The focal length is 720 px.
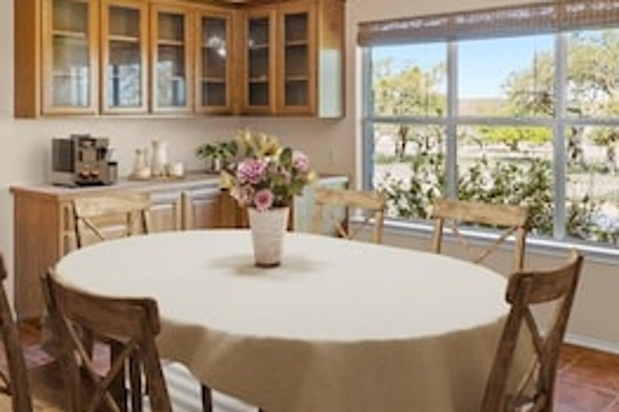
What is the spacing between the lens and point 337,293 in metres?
2.28

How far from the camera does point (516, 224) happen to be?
9.56ft

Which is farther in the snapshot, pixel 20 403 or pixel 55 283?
pixel 20 403

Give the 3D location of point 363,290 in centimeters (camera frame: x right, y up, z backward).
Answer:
(17, -26, -231)

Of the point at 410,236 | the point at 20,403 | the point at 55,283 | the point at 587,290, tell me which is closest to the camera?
the point at 55,283

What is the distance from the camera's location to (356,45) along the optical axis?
16.9 feet

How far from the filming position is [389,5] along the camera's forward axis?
192 inches

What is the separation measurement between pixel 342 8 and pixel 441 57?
861 millimetres

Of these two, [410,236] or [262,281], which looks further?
[410,236]

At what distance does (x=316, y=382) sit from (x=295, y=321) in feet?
0.72

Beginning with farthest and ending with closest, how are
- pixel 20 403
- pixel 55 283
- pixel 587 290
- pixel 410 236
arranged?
1. pixel 410 236
2. pixel 587 290
3. pixel 20 403
4. pixel 55 283

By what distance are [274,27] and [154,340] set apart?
398 centimetres

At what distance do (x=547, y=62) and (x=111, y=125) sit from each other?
2975 millimetres

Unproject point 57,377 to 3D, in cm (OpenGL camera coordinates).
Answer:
(-84, -56, -247)

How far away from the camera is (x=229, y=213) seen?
518 cm

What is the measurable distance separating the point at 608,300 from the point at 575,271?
239 centimetres

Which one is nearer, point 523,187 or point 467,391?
point 467,391

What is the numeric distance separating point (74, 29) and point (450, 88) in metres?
2.51

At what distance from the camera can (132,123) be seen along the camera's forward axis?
5.17 metres

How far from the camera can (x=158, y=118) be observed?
527cm

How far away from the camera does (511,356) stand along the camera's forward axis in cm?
182

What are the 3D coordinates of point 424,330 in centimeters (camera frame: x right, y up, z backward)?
(30, -32, -192)

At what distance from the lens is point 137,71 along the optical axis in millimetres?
4888
